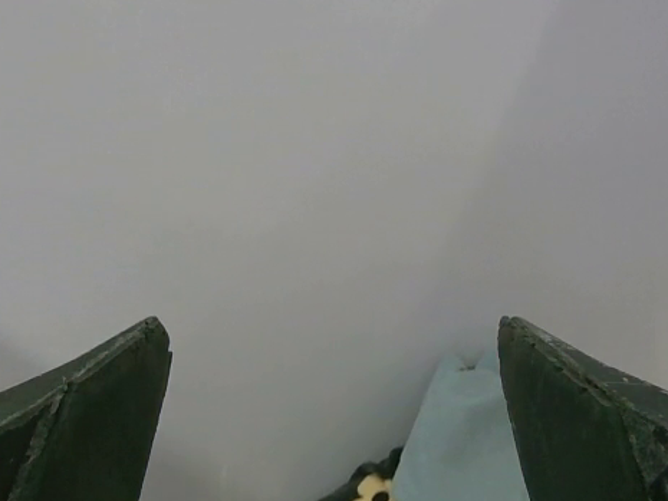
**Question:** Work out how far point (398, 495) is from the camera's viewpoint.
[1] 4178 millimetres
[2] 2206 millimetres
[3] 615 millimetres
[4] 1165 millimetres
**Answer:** [3]

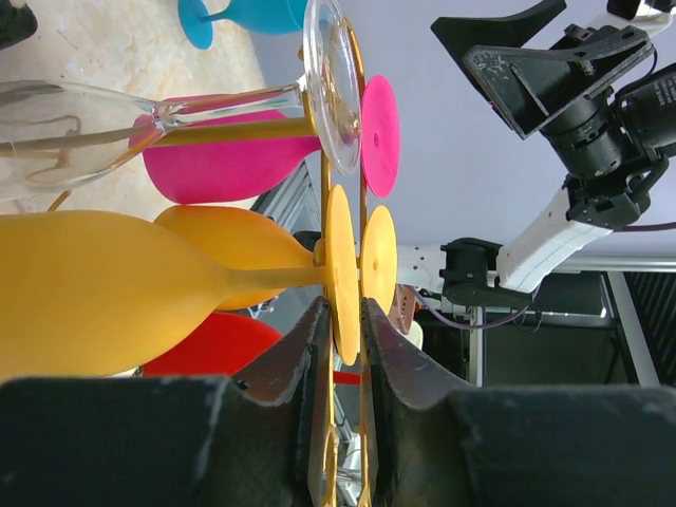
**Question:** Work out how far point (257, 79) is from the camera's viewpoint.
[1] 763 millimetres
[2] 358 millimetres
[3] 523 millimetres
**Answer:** [1]

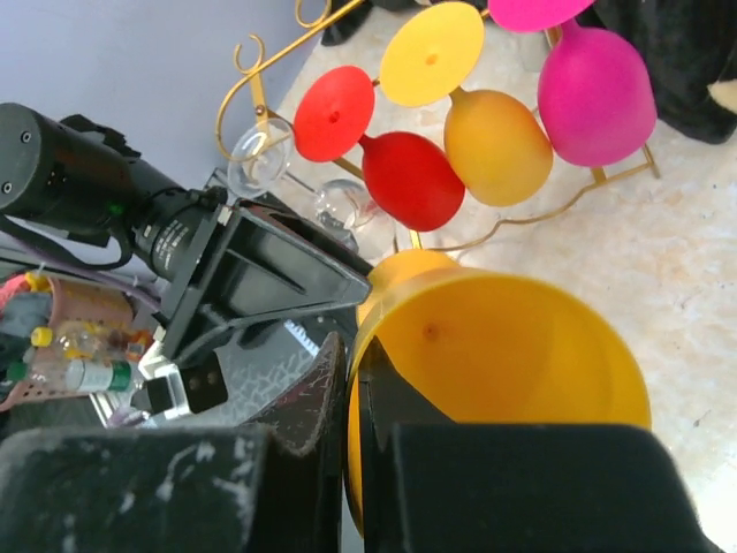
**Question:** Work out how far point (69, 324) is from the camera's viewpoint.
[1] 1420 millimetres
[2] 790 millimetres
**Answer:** [2]

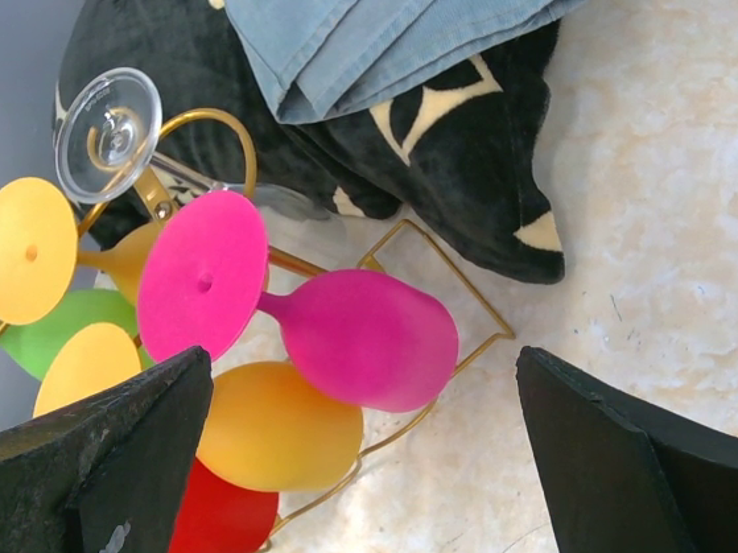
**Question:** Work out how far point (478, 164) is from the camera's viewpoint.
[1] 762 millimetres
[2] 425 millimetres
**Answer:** [2]

